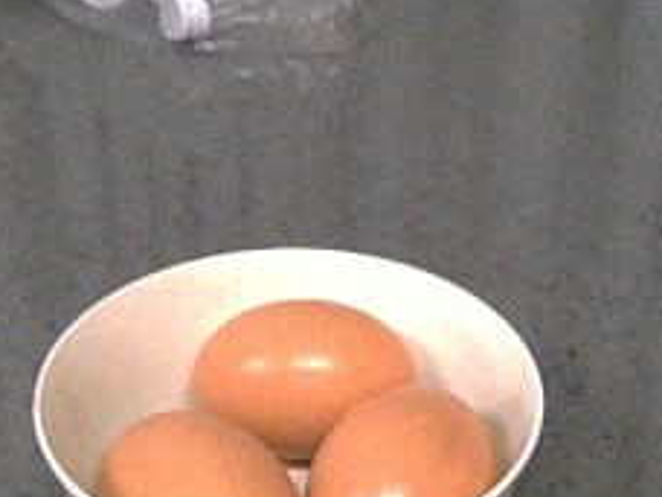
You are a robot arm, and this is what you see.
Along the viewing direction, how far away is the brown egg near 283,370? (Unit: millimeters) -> Roughly 294 mm.
